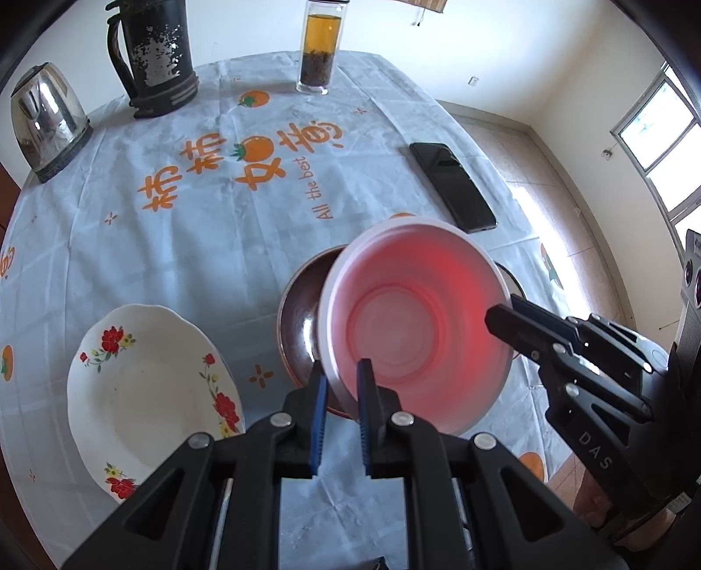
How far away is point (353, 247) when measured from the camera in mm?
121

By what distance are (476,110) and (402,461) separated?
291.5 cm

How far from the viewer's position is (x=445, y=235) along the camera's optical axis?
140 millimetres

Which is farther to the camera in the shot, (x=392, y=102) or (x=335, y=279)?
(x=392, y=102)

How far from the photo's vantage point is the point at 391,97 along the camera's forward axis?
0.398m

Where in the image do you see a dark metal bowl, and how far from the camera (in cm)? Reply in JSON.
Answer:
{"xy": [302, 325], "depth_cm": 19.3}

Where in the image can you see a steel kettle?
(44, 123)

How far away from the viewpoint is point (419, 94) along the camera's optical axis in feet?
1.388

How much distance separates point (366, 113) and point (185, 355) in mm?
424

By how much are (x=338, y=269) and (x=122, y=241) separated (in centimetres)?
27.6

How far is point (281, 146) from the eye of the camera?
302 mm

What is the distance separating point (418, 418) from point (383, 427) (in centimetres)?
1.2

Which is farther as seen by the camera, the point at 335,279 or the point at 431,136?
the point at 431,136

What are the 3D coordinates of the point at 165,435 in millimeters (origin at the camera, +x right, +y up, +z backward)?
(-148, -113, -166)

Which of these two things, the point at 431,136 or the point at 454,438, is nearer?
the point at 454,438

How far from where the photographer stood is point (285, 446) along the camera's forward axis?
0.071 m

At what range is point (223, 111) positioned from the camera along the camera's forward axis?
316mm

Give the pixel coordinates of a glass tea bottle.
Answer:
(318, 48)

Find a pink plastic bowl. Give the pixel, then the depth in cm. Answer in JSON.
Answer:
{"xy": [416, 325], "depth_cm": 17.3}

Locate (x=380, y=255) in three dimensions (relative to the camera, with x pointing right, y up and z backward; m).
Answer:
(0.021, 0.025, -0.148)

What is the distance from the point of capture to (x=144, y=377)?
175mm

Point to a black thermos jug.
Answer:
(154, 57)
